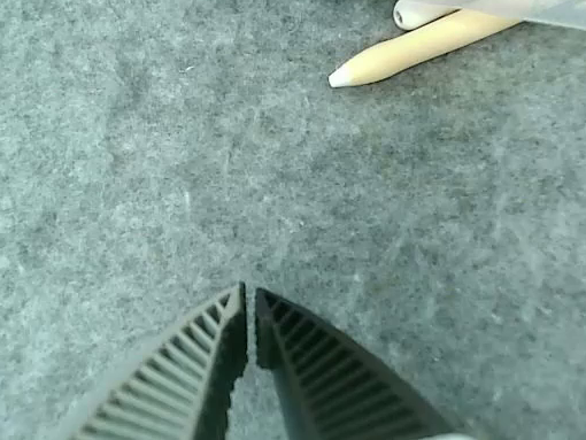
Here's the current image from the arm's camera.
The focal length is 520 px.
real distance the point at 10,238 to the point at 519,348	15.5cm.
distance from camera to the point at 276,367	11.2cm.
farther target (the point at 544,122, the point at 315,344)	The point at 544,122.
depth at the point at 519,348	14.9cm.
